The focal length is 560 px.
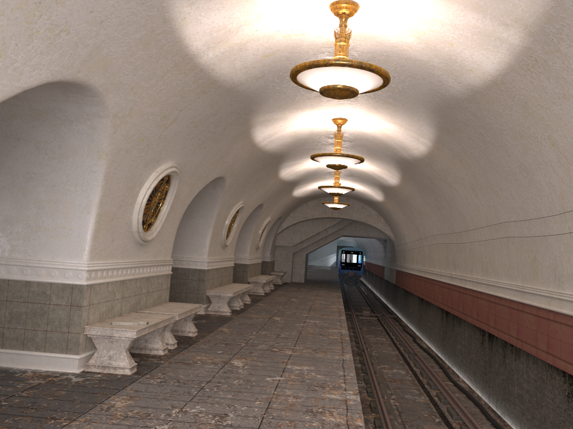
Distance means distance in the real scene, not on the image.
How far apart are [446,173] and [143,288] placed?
5.90 m

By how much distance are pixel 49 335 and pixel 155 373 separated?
49.2 inches

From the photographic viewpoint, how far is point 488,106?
6.74 m

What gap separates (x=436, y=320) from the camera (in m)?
15.5

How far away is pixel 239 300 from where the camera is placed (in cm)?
1405

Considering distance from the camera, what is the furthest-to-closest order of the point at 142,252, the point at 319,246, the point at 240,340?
1. the point at 319,246
2. the point at 240,340
3. the point at 142,252

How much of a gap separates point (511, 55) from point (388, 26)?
4.41 ft

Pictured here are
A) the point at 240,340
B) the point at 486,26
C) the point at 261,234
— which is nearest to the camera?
the point at 486,26

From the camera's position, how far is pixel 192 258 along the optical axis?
12.3 metres

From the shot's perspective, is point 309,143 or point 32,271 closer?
point 32,271

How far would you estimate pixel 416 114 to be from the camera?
28.7 feet

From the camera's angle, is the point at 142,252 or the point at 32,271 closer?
the point at 32,271

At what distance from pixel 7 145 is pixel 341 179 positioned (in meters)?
13.6

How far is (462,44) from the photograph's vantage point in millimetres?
5761

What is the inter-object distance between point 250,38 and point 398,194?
11185mm

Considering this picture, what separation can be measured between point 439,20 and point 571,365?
4192 mm

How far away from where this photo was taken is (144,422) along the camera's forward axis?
15.5ft

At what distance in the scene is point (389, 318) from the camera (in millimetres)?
20964

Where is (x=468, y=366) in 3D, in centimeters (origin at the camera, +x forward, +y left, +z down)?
(1160, -378, 317)

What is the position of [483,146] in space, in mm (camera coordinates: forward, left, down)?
(7924, -2804, -963)

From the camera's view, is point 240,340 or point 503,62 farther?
point 240,340

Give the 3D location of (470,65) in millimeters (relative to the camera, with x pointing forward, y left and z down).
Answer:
(6108, -2016, -1637)

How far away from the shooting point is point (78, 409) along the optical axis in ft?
16.2
